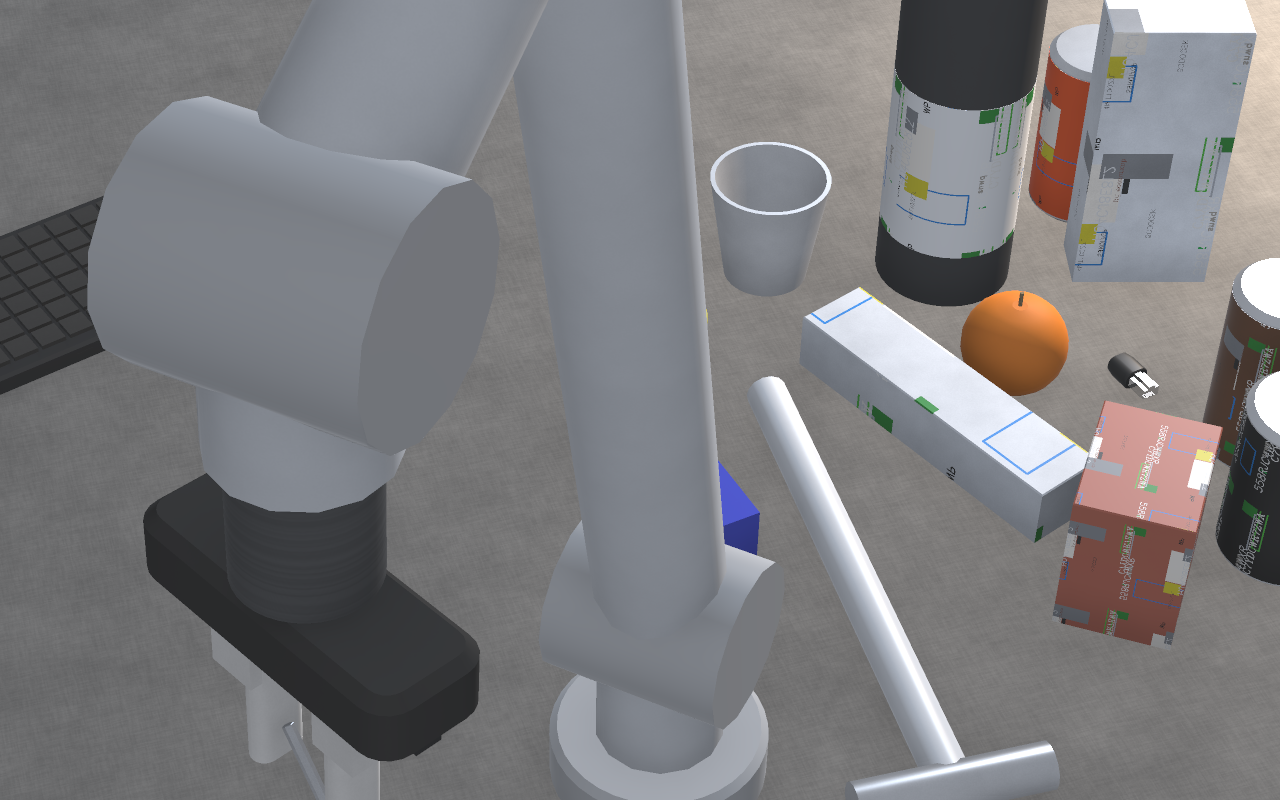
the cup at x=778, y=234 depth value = 163 centimeters
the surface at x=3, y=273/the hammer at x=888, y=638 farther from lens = The surface at x=3, y=273
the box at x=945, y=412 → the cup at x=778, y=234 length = 17 centimeters
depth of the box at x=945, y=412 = 153 centimeters
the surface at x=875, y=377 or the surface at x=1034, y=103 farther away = The surface at x=1034, y=103
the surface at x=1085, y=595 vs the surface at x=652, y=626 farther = The surface at x=1085, y=595
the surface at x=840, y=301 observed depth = 161 centimeters
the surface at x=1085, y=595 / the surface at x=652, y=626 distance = 31 centimeters
